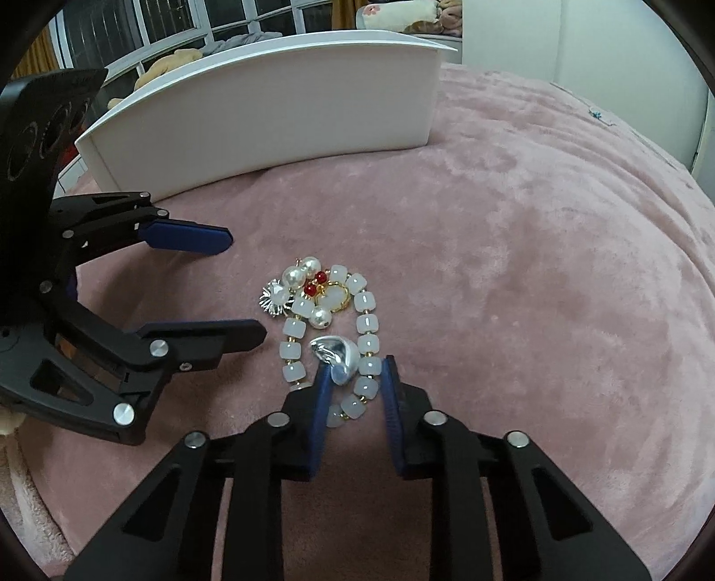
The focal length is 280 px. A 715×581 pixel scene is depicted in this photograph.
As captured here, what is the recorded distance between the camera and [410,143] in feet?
0.668

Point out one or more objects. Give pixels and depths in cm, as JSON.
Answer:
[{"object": "box", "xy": [290, 103], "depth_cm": 15.3}]

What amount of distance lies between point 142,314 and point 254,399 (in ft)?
0.328

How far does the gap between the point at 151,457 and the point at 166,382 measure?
0.222 ft

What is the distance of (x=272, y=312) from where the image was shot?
0.131m

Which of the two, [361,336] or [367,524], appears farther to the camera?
[361,336]

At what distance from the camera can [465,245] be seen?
0.140m

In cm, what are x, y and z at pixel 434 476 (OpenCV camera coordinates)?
(2.2, 5.2, 6.5)

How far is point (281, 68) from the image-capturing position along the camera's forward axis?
0.412ft

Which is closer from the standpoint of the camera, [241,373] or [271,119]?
[241,373]

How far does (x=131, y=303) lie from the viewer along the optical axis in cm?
14.1

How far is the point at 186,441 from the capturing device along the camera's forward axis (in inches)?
2.37

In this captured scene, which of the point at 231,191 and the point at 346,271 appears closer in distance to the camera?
the point at 346,271

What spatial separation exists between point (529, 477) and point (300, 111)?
22.8 cm

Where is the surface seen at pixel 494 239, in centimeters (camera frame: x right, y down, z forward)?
(7.8, -3.3, 13.9)

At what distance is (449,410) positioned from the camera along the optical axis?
0.100 m

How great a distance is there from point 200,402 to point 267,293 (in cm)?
6.6

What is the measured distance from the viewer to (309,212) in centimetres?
16.2
